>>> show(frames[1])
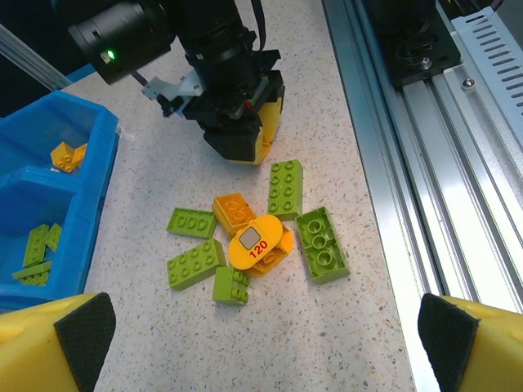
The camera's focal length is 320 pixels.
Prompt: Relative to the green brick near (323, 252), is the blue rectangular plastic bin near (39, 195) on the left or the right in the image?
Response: left

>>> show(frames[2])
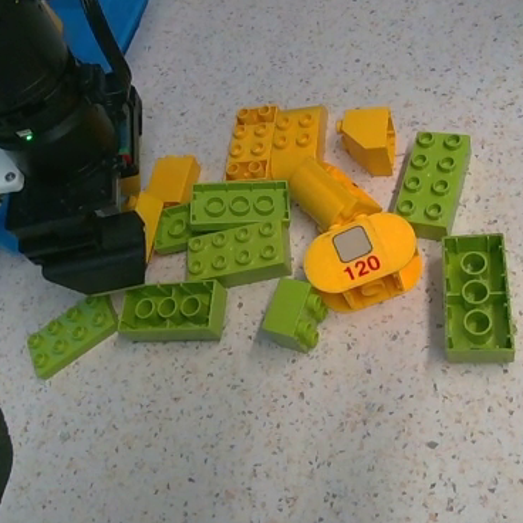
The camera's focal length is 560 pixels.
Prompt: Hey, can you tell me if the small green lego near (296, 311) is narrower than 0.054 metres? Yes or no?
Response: yes

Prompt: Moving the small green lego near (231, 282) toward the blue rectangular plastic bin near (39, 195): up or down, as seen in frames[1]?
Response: up

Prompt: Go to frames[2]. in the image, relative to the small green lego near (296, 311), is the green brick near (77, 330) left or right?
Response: left

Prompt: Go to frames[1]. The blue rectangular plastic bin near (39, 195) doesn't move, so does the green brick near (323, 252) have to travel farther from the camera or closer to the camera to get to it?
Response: farther

